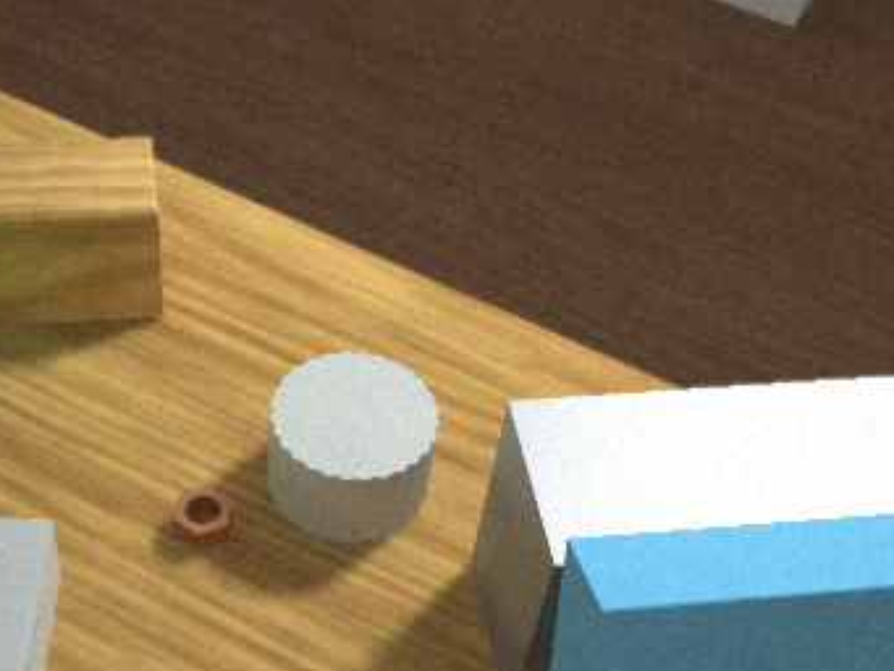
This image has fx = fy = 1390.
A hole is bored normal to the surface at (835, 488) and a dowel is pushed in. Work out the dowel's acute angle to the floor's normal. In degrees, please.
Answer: 0 degrees
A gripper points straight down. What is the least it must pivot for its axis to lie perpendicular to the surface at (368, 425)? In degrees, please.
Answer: 0 degrees
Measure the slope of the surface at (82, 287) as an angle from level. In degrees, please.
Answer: 90 degrees
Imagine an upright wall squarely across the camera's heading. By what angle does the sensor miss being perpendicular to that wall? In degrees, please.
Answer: 45 degrees
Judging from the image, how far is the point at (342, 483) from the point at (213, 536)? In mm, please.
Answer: 43 mm
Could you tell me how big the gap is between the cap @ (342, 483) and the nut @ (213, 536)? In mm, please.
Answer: 14 mm
